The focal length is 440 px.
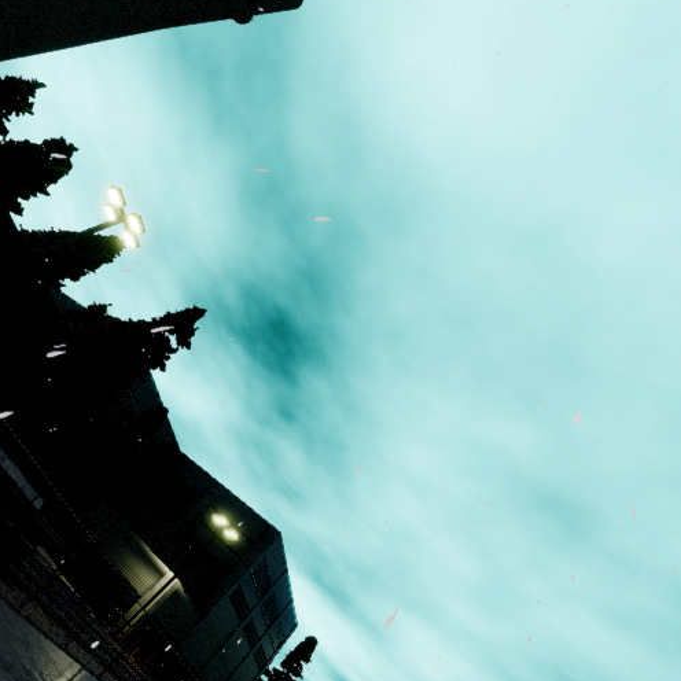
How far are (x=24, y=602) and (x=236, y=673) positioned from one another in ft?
157

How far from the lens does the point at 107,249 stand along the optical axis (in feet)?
102

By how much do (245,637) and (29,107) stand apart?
53484 mm

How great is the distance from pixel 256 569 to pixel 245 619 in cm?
655

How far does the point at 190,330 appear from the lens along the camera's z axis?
85.1ft

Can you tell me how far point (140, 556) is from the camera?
31945 millimetres

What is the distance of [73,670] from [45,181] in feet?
106

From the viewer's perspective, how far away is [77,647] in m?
12.7

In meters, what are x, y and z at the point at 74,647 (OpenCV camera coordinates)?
(-8.23, 9.39, 12.44)

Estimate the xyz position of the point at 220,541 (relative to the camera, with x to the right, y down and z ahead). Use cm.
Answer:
(-1207, 1961, 4116)

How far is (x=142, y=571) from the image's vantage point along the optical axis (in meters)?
31.1

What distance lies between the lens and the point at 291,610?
175 ft

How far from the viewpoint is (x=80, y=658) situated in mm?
12331

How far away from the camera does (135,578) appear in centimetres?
3067

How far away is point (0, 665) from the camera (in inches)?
235

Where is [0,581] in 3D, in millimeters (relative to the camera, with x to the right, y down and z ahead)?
(-8388, 5897, 9840)
